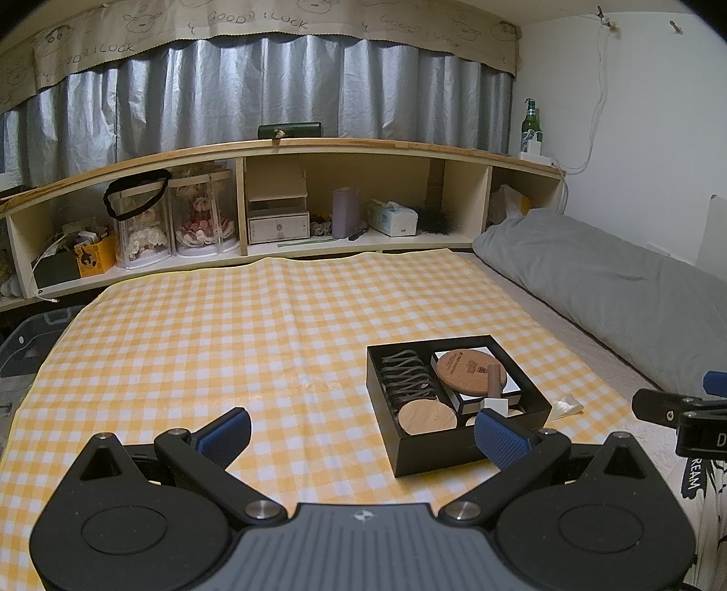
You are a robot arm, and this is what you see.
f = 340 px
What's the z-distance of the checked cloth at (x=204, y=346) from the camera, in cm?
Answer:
53.0 cm.
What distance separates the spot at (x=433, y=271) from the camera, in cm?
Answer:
83.1 cm.
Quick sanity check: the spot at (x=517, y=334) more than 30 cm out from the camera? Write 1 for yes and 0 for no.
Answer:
1
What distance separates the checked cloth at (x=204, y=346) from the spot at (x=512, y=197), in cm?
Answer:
108.3 cm.
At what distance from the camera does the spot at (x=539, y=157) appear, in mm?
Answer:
905 mm.
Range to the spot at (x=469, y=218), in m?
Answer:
1.008 m.
